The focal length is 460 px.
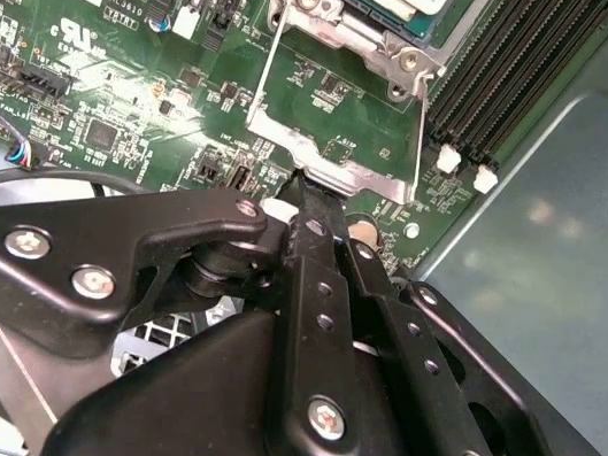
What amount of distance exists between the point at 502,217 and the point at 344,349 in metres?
0.15

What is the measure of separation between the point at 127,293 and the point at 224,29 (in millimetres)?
117

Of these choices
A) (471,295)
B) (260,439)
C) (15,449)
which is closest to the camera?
(260,439)

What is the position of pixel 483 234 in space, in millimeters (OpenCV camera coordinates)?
(80, 3, 208)

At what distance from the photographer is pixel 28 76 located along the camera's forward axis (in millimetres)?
163

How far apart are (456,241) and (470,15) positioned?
10.0 cm

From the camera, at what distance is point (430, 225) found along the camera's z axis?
8.89 inches

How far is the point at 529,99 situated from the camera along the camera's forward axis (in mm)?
193

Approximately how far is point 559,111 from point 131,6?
0.578ft

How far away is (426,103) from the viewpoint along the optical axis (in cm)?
19.3

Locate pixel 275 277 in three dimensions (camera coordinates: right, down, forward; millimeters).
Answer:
(-7, 12, 108)

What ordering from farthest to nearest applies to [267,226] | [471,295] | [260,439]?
[471,295] → [267,226] → [260,439]

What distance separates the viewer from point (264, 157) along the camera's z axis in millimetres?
198

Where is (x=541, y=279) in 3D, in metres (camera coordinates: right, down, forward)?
(0.088, 0.019, 0.172)

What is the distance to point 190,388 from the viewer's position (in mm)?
64

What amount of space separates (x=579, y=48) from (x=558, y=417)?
0.506 ft

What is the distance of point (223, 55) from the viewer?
17.4cm

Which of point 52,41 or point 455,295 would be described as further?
point 455,295

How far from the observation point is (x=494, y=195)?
0.21m

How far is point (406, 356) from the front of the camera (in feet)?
0.28

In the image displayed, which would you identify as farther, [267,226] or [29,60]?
[29,60]

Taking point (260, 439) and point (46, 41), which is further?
point (46, 41)

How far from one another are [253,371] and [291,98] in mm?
136
